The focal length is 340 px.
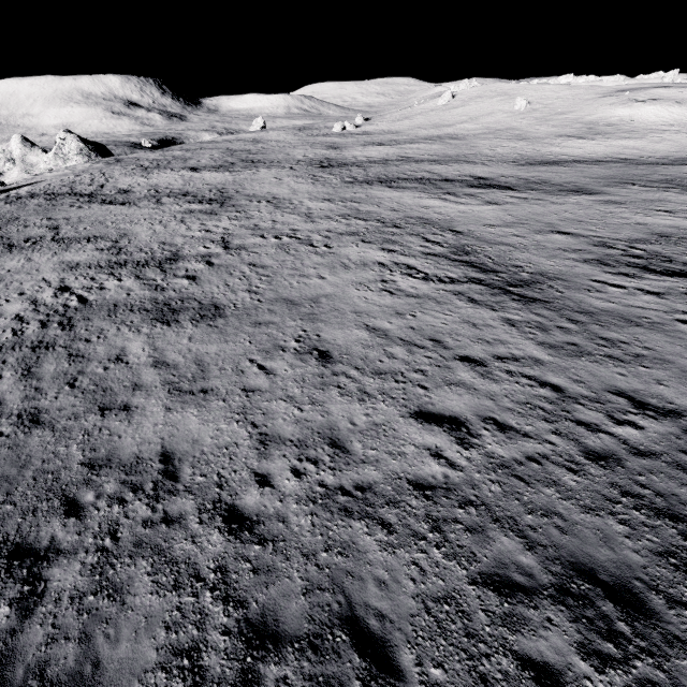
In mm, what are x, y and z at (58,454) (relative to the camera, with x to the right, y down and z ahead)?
(-7305, 2848, 8805)

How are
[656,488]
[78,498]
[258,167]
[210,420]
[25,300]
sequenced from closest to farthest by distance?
[656,488], [78,498], [210,420], [25,300], [258,167]

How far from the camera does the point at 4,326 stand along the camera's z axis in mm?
14398

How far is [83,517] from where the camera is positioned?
290 inches

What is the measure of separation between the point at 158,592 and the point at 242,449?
3.22 m

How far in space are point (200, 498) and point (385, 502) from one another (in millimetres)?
4093

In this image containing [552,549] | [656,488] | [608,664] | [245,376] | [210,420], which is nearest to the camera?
[608,664]

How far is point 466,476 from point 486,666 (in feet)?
11.0

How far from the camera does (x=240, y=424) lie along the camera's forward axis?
30.9ft

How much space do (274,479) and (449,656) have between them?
14.8ft

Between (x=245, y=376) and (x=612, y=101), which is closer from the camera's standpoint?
(x=245, y=376)

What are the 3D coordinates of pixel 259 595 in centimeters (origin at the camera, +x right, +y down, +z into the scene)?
(-145, 435, 593)

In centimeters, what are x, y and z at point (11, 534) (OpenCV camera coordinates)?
(-688, 395, 712)

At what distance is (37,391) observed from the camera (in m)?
10.9

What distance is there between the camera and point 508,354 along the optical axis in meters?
11.5

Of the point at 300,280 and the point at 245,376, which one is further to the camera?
the point at 300,280

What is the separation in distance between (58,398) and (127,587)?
23.5 ft

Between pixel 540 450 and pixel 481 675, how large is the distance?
4.88 metres

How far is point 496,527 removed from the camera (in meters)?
6.70

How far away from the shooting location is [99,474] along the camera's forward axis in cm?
825

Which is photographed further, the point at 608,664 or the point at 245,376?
the point at 245,376

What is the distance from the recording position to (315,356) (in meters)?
11.9

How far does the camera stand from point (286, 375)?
1113 centimetres
